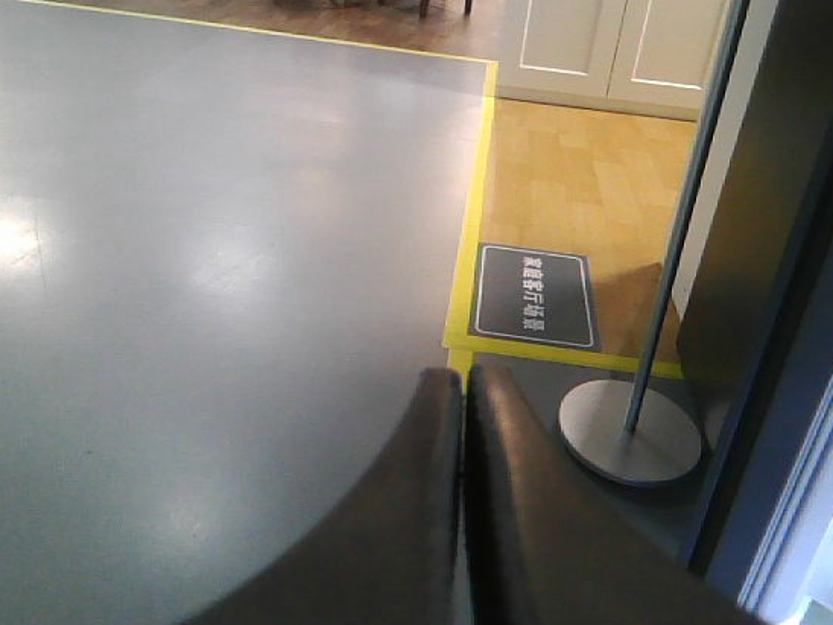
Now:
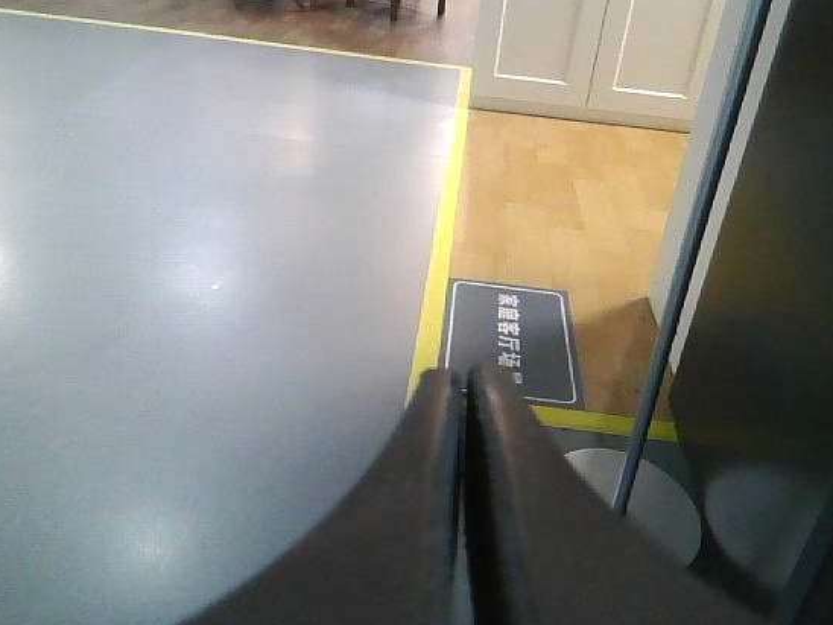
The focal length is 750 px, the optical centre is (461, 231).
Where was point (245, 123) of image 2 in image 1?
[288, 108]
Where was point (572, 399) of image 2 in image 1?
[589, 343]
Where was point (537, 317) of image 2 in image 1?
[558, 276]
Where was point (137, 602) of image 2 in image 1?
[221, 484]
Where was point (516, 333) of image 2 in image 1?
[539, 289]
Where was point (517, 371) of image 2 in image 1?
[540, 320]
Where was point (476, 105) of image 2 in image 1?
[502, 95]
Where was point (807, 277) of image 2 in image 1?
[790, 214]
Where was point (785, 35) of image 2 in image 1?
[778, 15]
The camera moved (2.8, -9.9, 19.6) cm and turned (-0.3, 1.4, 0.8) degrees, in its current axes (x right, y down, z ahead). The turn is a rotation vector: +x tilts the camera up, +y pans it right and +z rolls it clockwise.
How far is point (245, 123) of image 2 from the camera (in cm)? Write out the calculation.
Same point in image 1: (288, 108)
Lens distortion: small
Corrected for the turn = (288, 108) rotated by (0.3, -1.4, -0.8) degrees = (267, 106)
Parallax in x = 267 − 245 = 22 px
Pixels from centre = 267 − 461 = -194 px
Depth = (focal length × move right − pixels from centre × move ahead) / parallax = (750 × 2.8 − (-194) × 19.6) / 22 = (2100 − (-3802.4)) / 22 = 5902.4 / 22 = 268.3 cm
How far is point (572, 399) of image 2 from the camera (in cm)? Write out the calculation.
Same point in image 1: (589, 343)
Lens distortion: small
Corrected for the turn = (589, 343) rotated by (0.3, -1.4, -0.8) degrees = (572, 337)
Parallax in y = 337 − 399 = -62 px
Pixels from centre = 337 − 231 = 106 px
Depth = (focal length × move down − pixels from centre × move ahead) / parallax = (750 × (-9.9) − 106 × 19.6) / (-62) = (-7425 − 2077.6) / (-62) = -9502.6 / (-62) = 153.3 cm
